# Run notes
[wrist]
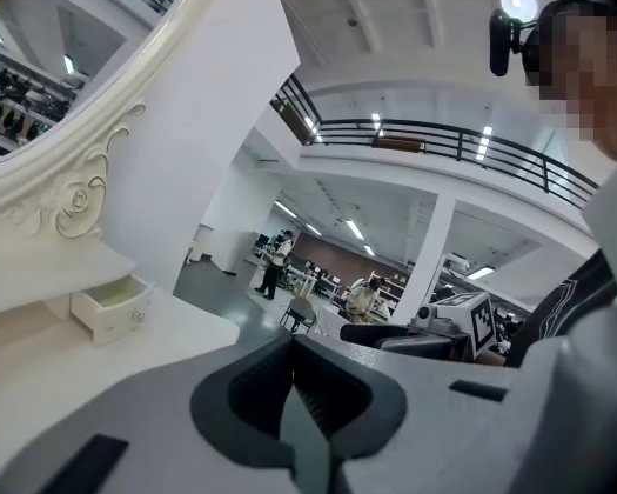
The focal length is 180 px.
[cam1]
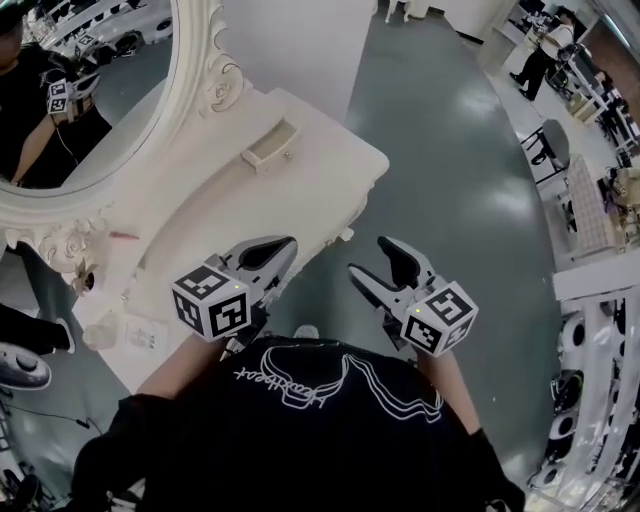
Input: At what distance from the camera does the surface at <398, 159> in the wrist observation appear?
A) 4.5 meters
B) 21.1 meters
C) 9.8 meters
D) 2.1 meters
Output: D)
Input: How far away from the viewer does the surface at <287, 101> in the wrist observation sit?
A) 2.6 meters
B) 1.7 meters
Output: A)
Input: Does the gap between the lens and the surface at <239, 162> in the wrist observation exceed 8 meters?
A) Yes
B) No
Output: B)
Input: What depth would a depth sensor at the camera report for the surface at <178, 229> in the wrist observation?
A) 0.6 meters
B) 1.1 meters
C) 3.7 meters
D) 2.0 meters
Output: A)
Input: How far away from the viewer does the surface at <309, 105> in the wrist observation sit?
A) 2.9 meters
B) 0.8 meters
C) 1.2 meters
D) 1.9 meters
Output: A)
